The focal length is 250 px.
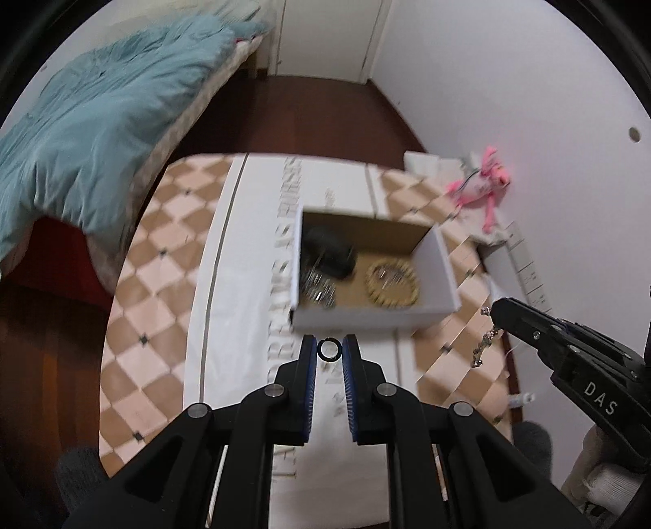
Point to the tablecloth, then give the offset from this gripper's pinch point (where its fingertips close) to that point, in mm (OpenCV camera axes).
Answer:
(243, 318), offset (-95, 12, 141)

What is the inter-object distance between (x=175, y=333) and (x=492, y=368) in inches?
16.83

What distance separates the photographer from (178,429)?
51 mm

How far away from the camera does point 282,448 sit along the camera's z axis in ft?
0.694

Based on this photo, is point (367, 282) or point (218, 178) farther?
point (218, 178)

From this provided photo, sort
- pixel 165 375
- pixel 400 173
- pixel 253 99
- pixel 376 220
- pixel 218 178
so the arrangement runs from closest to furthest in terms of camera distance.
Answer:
pixel 165 375 < pixel 376 220 < pixel 218 178 < pixel 400 173 < pixel 253 99

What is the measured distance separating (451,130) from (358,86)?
1.403 meters

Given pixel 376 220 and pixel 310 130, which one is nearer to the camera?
pixel 376 220

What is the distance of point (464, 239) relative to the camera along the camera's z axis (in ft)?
1.312

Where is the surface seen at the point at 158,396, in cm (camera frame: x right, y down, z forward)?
(-18.6, 13.3, 20.6)

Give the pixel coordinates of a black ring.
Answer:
[327, 349]

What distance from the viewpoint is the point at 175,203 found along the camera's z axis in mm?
328

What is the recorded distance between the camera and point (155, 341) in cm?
23.4

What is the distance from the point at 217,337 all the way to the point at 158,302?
92 mm

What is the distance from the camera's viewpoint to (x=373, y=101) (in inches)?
65.93

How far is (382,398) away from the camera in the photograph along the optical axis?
71 millimetres

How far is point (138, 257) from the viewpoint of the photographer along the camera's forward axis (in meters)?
0.276

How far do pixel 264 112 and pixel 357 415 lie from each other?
1681mm

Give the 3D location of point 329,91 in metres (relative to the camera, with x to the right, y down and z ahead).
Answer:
(0.023, -1.508, 1.629)
